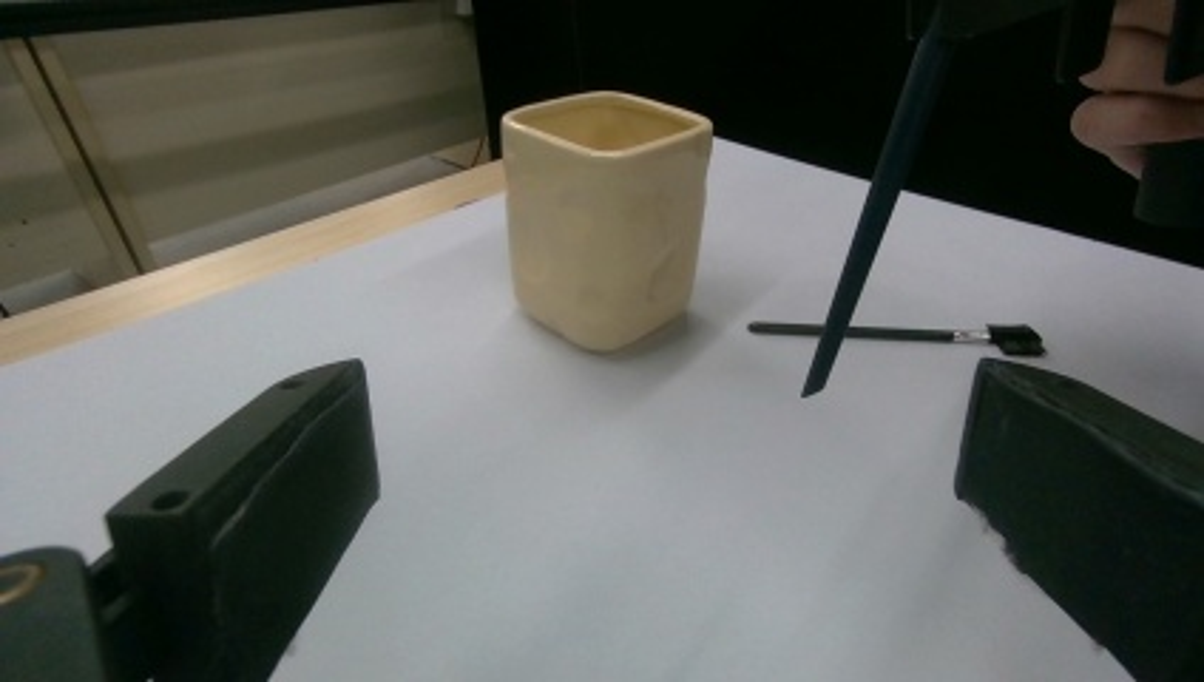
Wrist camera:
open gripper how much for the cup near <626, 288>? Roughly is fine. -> 4 inches
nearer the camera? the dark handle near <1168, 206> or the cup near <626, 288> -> the dark handle
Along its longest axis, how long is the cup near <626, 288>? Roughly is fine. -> 5 inches
